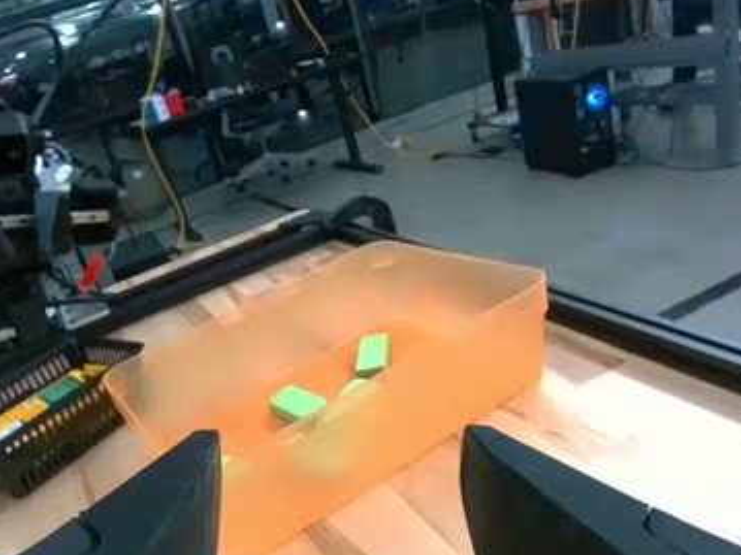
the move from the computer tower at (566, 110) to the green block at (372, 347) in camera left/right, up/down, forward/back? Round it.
left 1.28 m, down 1.17 m, back 2.74 m
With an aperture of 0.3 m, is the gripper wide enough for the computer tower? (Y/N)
N
